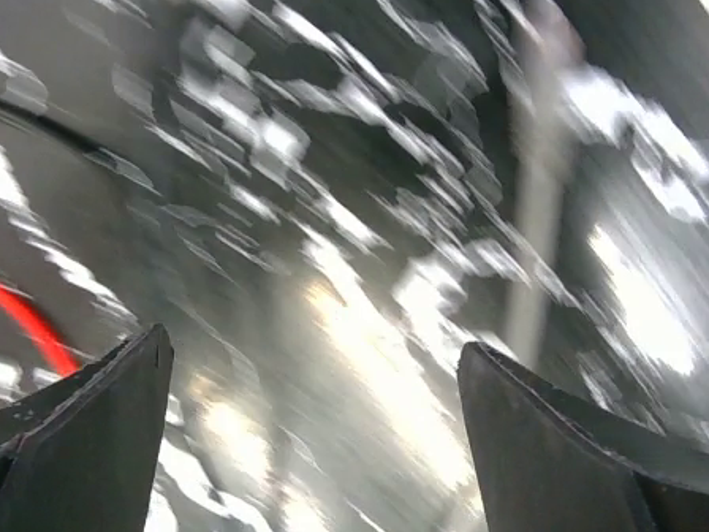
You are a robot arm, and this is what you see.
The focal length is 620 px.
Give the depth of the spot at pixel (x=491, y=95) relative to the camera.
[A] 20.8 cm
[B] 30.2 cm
A
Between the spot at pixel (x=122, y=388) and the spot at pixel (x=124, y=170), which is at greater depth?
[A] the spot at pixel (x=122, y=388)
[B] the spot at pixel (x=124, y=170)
B
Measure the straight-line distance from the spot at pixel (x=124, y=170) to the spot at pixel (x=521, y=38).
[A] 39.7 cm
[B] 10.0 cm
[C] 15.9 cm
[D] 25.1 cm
C
